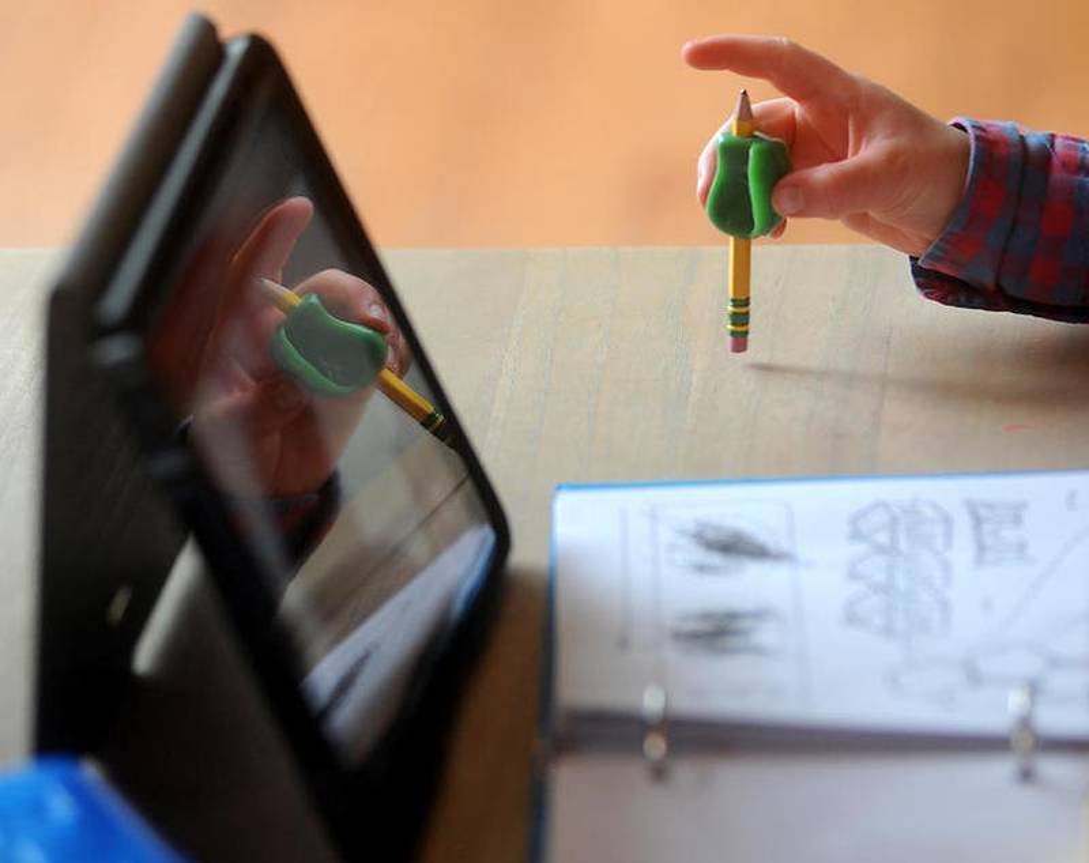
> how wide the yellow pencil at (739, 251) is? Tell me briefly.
The width across the yellow pencil at (739, 251) works out to 0.007 m.
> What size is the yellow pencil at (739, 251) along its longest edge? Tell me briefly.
Physically, the yellow pencil at (739, 251) is about 0.100 m in length.
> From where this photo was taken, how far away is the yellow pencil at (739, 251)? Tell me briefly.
From the lens, the yellow pencil at (739, 251) is about 0.892 m away.
